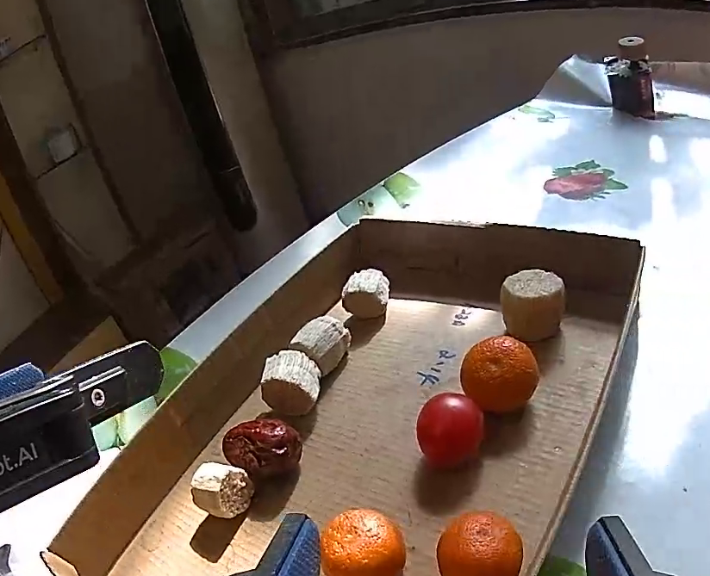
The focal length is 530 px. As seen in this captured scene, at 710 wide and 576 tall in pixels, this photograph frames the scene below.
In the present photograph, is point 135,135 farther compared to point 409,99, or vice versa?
point 135,135

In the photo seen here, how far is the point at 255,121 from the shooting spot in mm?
1909

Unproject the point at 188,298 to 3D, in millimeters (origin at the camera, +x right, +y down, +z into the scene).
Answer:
(-577, 19, 1771)

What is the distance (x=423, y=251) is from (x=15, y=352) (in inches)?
72.72

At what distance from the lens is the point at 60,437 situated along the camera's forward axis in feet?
0.34

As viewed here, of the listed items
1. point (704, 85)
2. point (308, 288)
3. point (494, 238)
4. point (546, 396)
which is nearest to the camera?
point (546, 396)

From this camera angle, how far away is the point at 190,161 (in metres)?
1.95

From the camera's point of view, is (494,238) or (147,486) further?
(494,238)

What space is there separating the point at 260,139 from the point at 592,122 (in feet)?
5.11

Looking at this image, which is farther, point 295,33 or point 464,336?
point 295,33

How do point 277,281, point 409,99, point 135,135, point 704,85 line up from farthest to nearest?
point 135,135 > point 409,99 > point 704,85 > point 277,281

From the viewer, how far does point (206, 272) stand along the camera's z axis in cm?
177.5

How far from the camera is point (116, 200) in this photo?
1.83 meters

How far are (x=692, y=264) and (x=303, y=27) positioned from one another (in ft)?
6.68

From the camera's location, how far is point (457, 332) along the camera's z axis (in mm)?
296

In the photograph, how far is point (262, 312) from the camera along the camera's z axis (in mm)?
325

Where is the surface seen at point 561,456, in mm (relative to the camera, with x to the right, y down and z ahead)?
(88, 72, 207)

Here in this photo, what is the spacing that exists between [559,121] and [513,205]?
0.787 feet

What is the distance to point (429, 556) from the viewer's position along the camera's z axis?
18.6cm

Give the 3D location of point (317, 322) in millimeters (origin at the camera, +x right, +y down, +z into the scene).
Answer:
(-21, 19, 301)

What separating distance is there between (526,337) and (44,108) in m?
1.92

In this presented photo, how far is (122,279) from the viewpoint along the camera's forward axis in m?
1.45

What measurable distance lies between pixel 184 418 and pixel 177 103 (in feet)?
6.08
